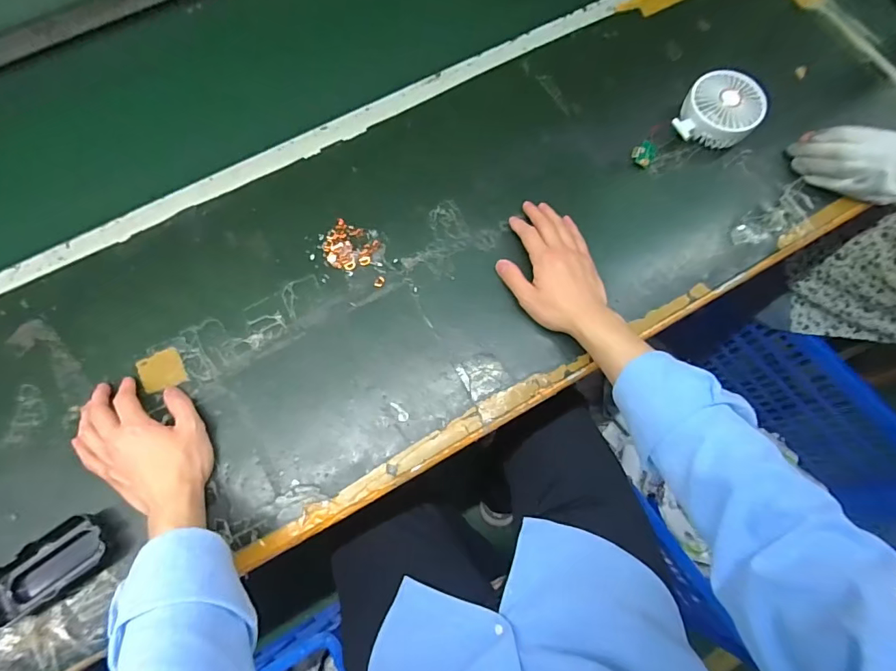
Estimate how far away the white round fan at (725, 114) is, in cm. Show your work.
Edge pixels: (673, 119), (764, 119)
True size ≈ 11.3 cm
Apparent size = 764 - 673 = 91 px
Focal length ≈ 450 px
Depth = focal length × true size / apparent size = 450 × 11.3 / 91 = 55.9 cm
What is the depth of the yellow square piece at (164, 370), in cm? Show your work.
Edge pixels: (139, 379), (183, 362)
True size ≈ 5.2 cm
Apparent size = √((183 - 139)² + (379 - 362)²) = 47 px
Depth = focal length × true size / apparent size = 450 × 5.2 / 47 = 49.8 cm
